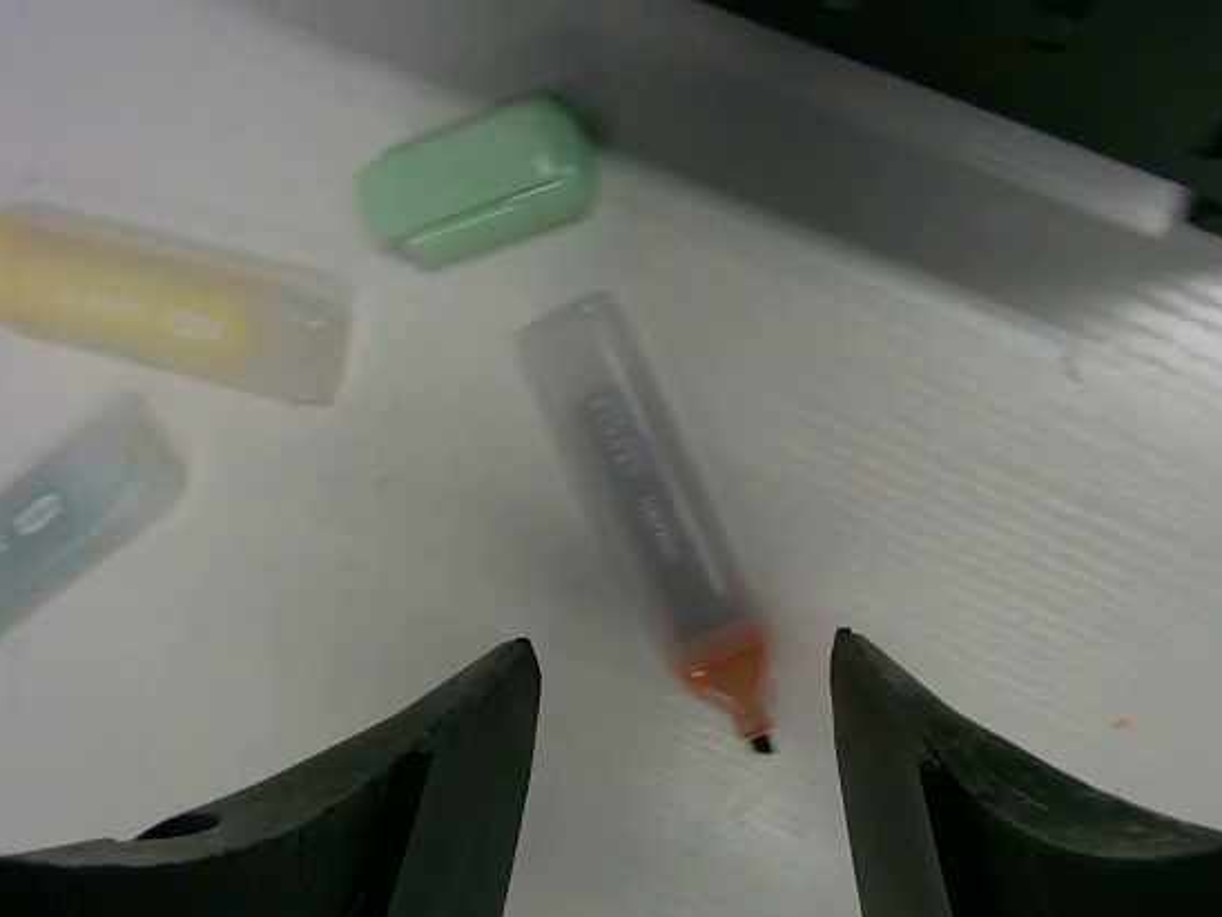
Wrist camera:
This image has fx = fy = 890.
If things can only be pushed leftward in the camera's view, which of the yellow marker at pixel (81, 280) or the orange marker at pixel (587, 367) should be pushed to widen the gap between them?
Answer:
the yellow marker
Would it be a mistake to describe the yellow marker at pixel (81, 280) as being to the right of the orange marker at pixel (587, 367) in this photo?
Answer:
yes
